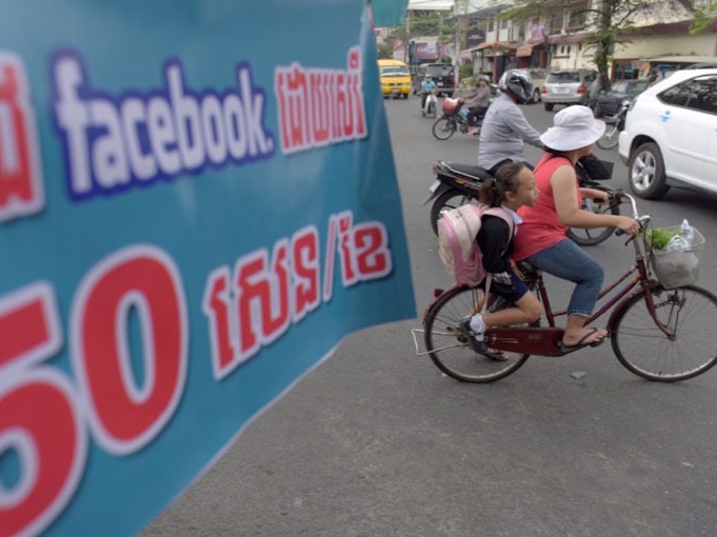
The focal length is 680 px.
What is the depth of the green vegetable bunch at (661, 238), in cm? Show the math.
Edge pixels: (644, 233), (678, 234)
True size ≈ 17.5 cm
Size in the image = √((678 - 644)² + (234 - 233)²) = 34 px
Depth = focal length · true size / size in the image = 680 · 17.5 / 34 = 350.0 cm
